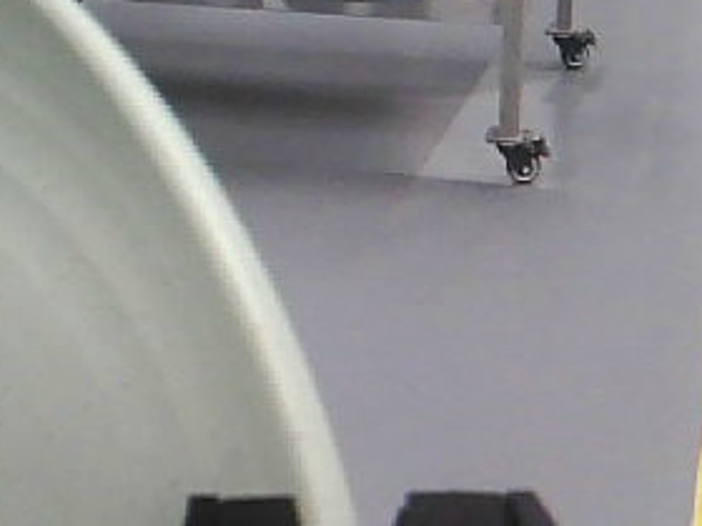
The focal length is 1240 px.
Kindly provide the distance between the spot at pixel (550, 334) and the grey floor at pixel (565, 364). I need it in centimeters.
about 9 centimetres

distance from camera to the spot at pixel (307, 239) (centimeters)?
about 230 centimetres

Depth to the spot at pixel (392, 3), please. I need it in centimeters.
about 238 centimetres

